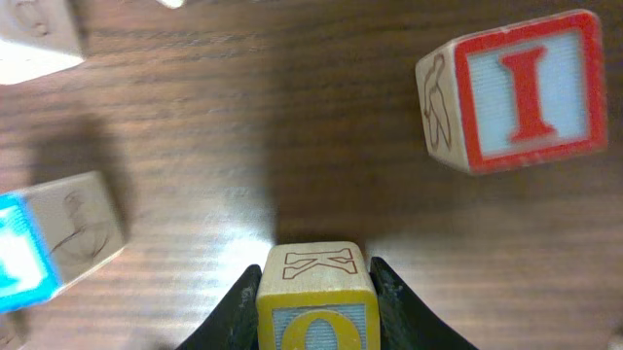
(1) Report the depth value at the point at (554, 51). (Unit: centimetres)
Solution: 6.6
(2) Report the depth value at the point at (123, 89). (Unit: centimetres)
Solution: 10.5
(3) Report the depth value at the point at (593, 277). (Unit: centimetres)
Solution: 10.5
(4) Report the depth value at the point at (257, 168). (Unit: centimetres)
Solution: 10.7
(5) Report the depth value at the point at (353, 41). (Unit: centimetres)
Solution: 9.8
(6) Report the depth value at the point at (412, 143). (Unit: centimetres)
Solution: 10.2
